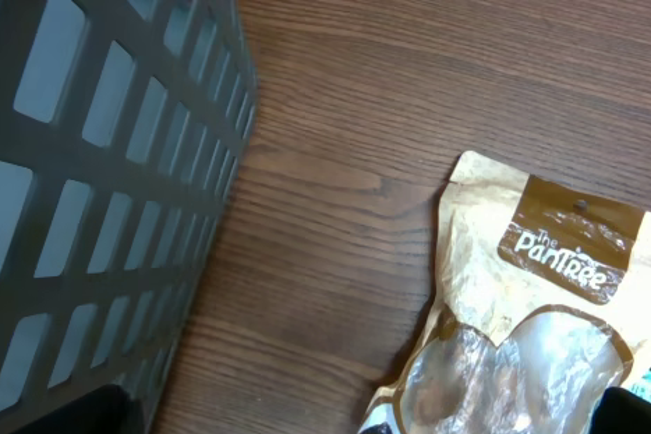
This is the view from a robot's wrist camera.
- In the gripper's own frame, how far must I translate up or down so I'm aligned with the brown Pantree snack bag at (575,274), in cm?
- Down by 5.4cm.
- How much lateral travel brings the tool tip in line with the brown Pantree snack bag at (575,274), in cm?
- Right by 13.0cm.
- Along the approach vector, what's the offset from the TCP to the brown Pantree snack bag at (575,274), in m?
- 0.159m.
